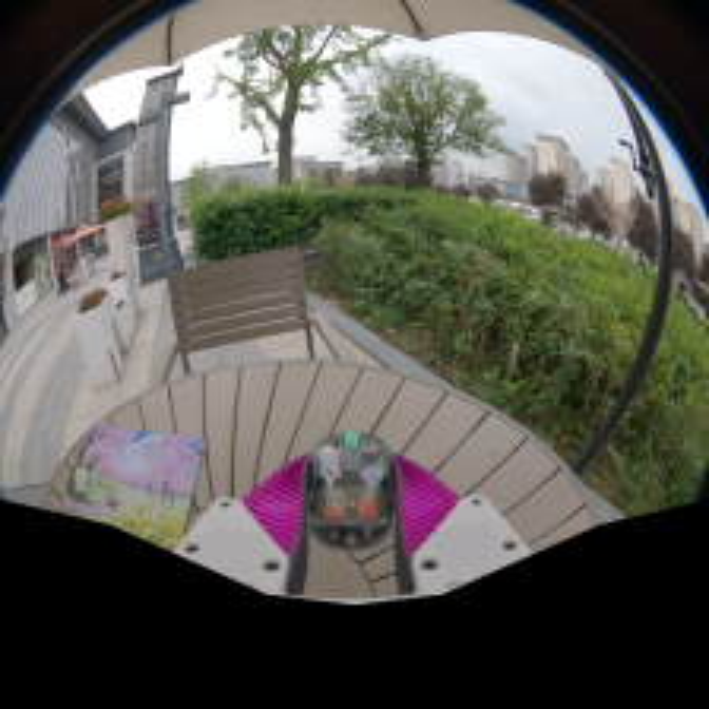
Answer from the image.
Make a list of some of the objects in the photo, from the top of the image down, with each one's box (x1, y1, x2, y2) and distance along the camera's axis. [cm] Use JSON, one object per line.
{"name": "green tree", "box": [184, 161, 212, 209], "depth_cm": 379.5}
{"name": "green hedge", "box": [190, 187, 415, 263], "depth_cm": 272.3}
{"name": "brown slatted chair", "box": [152, 247, 358, 386], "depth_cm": 92.3}
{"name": "white planter", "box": [108, 275, 136, 351], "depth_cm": 214.4}

